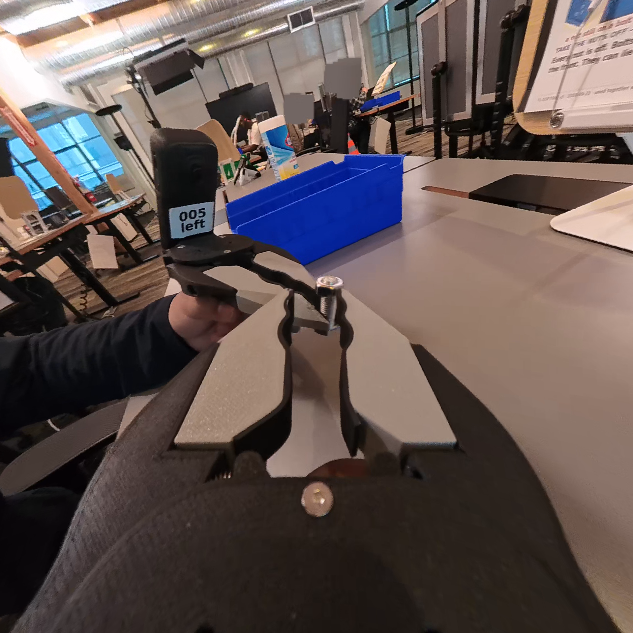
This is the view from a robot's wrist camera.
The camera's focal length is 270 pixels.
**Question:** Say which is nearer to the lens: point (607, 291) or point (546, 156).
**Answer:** point (607, 291)

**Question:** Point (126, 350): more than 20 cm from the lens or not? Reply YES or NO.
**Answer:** YES

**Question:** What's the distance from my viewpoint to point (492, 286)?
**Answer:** around 27.9 cm

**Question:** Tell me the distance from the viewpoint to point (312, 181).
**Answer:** around 57.0 cm

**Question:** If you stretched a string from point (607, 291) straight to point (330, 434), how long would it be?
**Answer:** around 27.1 cm

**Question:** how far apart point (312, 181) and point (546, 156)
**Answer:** around 293.5 cm

